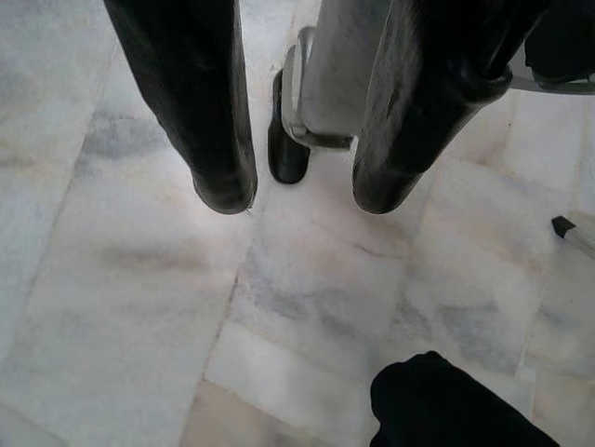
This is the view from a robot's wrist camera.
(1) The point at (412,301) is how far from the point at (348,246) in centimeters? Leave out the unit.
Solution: 15.4
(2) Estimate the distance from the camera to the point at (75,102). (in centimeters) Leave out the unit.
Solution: 60.1
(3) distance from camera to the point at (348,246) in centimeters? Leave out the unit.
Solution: 64.4
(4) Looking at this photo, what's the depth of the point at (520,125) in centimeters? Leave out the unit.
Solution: 66.0
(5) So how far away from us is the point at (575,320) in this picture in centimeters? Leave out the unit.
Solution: 69.2
